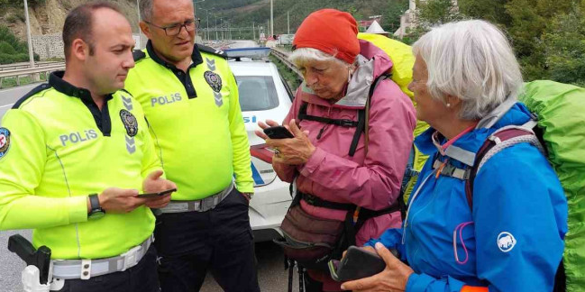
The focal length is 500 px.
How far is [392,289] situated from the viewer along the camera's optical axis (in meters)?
1.55

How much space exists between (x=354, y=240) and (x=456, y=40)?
111cm

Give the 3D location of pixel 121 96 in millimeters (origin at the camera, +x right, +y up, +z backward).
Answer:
(-741, 212, -2152)

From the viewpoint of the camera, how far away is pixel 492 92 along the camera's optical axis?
1.44 meters

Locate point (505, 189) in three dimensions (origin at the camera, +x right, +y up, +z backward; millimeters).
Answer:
(548, -113, -1300)

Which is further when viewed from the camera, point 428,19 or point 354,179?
point 428,19

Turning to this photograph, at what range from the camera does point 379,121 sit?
7.20 feet

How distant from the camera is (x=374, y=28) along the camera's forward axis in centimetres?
1268

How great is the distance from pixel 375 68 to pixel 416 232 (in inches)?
39.1

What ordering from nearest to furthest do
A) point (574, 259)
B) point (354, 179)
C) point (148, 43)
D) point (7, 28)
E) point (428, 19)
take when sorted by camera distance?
1. point (574, 259)
2. point (354, 179)
3. point (148, 43)
4. point (428, 19)
5. point (7, 28)

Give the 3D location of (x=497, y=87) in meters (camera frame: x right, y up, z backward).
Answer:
(0.58, 0.17, -1.44)

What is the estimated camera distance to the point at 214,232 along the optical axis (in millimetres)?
2536

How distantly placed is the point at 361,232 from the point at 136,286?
100 cm

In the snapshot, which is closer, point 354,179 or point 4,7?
point 354,179

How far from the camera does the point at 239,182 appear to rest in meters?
2.80

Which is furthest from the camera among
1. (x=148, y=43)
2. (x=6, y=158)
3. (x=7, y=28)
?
(x=7, y=28)

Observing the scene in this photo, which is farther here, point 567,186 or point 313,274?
point 313,274

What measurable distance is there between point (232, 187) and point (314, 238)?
608 mm

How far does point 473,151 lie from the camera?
1.42 m

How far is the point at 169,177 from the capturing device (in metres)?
2.43

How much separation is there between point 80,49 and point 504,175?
157cm

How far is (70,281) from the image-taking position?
1837 millimetres

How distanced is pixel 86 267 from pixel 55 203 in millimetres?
279
